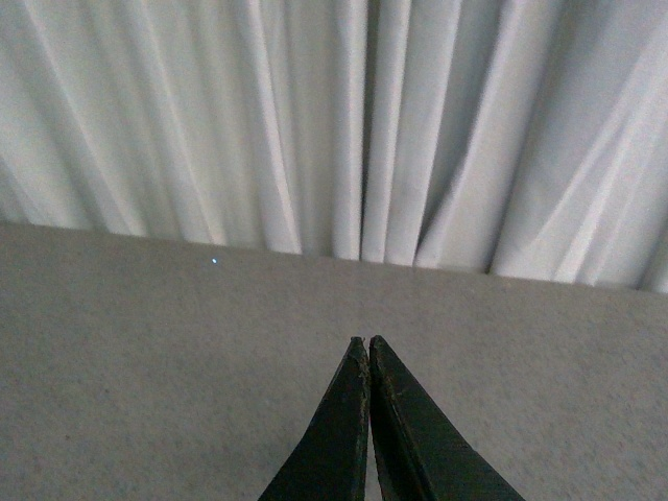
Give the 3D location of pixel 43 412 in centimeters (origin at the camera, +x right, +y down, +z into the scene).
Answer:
(-27.7, 15.0, 39.1)

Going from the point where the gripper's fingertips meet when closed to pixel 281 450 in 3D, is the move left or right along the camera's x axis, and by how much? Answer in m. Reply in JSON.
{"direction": "left", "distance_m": 0.054}

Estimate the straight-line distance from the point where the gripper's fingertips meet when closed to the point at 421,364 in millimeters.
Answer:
352

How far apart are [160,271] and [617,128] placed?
1.856 ft

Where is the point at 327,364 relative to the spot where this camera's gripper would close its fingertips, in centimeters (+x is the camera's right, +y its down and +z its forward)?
(-1.5, 9.2, 33.5)

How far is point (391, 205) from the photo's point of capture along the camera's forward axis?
51.9cm

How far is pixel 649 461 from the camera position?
33.7 cm

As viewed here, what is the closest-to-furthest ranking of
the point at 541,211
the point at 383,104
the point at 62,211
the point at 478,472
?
the point at 478,472 < the point at 383,104 < the point at 541,211 < the point at 62,211

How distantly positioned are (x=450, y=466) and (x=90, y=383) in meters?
0.46

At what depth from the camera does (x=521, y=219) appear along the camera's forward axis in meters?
0.49

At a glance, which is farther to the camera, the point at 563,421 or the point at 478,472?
the point at 563,421

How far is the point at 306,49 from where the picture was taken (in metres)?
0.45

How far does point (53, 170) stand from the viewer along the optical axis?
24.99 inches

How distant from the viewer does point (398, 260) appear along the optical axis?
1.878ft

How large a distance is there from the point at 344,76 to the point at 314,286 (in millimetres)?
257

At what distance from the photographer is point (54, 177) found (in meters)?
0.64

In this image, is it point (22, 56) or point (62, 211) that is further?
point (62, 211)

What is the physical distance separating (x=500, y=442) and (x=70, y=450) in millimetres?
374

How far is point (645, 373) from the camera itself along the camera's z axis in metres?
0.41

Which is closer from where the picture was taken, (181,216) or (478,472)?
(478,472)

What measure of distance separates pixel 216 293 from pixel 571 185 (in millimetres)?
435

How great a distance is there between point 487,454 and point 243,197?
43.8cm

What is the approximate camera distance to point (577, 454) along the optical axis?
34.3cm

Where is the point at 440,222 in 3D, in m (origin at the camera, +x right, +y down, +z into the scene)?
(0.132, -0.040, 0.514)

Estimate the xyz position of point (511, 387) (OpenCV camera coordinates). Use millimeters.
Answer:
(173, 128, 401)

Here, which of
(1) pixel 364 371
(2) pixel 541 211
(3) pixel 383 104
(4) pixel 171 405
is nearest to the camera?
(1) pixel 364 371

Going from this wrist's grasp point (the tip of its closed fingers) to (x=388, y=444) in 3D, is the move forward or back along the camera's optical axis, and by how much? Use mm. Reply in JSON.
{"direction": "back", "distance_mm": 23}
